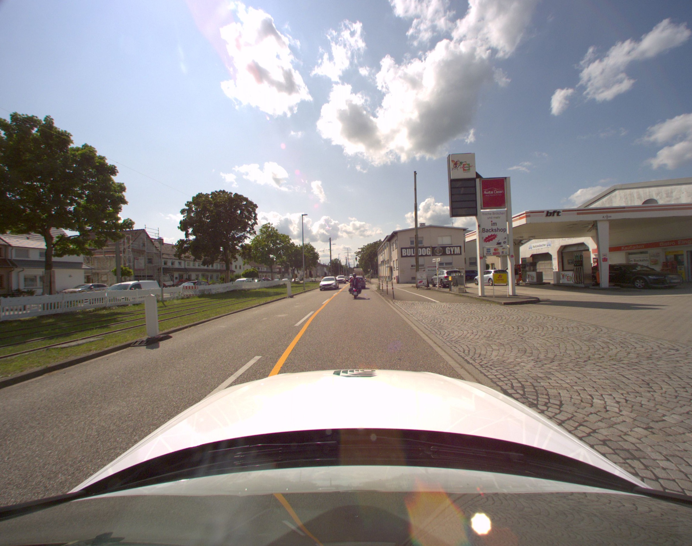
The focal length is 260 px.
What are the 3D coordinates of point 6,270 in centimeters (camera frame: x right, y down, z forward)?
(-3250, -12, 2442)

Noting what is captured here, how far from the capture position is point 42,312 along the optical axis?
12.1m

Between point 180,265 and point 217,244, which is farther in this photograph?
point 180,265

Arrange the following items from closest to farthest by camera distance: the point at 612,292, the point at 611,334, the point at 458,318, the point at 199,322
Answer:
the point at 611,334, the point at 458,318, the point at 199,322, the point at 612,292

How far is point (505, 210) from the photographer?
13193 mm

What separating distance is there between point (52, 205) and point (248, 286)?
78.0 ft

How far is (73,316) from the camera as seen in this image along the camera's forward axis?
1239 cm

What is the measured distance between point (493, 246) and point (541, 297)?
3320mm

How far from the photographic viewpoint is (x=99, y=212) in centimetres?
1349

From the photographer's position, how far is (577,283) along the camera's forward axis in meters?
17.8

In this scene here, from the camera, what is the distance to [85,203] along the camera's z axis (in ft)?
47.0

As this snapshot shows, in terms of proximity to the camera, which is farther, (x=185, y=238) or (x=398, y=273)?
(x=398, y=273)

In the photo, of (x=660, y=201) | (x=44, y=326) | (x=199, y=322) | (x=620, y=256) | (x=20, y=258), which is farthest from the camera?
(x=20, y=258)

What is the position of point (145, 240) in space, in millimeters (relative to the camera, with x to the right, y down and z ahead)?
(-32270, -4803, 40703)

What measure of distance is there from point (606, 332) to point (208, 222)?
3228 centimetres

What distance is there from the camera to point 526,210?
16.0 metres

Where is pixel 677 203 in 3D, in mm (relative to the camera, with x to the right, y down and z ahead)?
(22911, -4724, 18158)

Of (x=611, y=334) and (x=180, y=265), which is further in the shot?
(x=180, y=265)

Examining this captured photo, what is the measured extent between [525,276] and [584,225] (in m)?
6.73

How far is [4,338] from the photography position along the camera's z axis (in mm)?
7822

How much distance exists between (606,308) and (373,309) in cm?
810

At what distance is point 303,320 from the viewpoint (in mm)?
8364

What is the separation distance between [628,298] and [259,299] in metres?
20.0
